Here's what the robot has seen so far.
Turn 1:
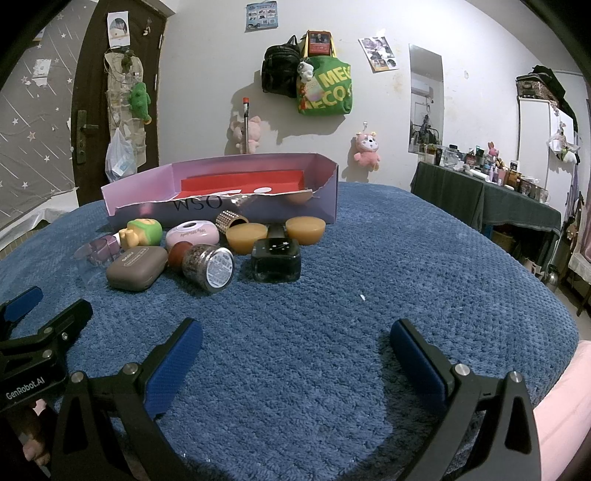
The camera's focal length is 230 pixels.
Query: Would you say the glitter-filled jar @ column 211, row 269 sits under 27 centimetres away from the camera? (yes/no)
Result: Yes.
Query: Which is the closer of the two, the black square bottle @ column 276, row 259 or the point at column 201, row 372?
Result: The point at column 201, row 372 is in front.
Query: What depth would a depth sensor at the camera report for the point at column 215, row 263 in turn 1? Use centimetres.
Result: 13.9 centimetres from the camera.
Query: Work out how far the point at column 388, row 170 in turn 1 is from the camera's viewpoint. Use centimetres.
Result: Roughly 138.8 centimetres.
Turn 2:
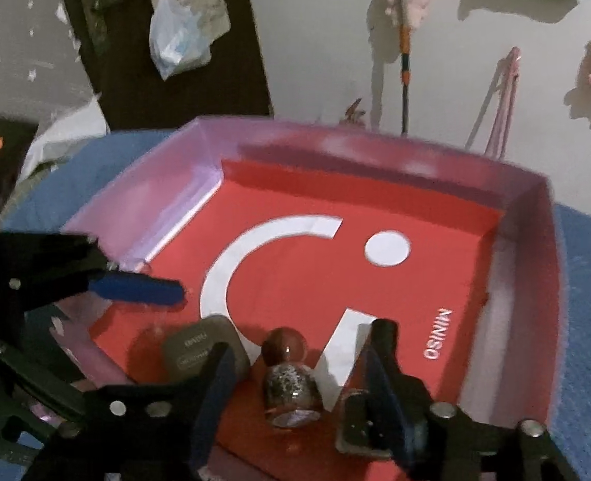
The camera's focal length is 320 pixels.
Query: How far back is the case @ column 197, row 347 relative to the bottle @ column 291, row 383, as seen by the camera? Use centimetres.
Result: Estimated 2.9 centimetres.
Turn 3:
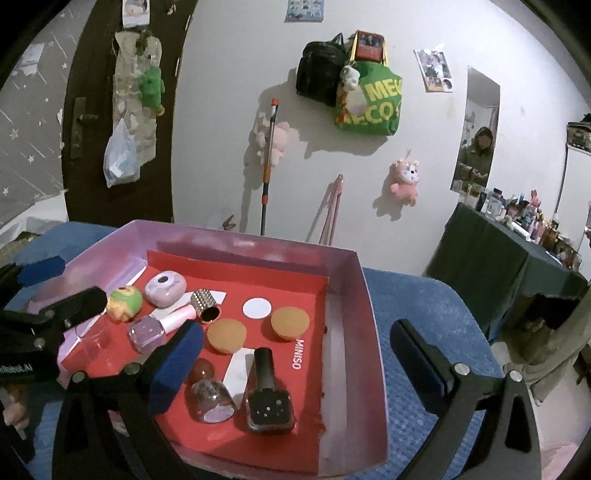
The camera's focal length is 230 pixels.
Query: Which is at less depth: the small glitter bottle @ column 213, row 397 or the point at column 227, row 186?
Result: That's the small glitter bottle @ column 213, row 397.
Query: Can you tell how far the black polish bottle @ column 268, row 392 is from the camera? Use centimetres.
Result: About 14.6 centimetres from the camera.
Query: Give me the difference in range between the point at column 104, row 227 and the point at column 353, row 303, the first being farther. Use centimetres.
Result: Roughly 16.1 centimetres.
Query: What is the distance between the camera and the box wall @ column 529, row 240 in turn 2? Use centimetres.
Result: Maybe 16.6 centimetres.
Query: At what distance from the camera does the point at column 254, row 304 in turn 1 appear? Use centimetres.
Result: 13.5 centimetres from the camera.
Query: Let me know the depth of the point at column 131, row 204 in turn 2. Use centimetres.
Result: Estimated at 26.0 centimetres.
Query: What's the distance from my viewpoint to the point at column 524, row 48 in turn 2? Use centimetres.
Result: About 72.2 centimetres.
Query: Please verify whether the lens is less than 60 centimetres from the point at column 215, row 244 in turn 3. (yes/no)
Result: Yes.
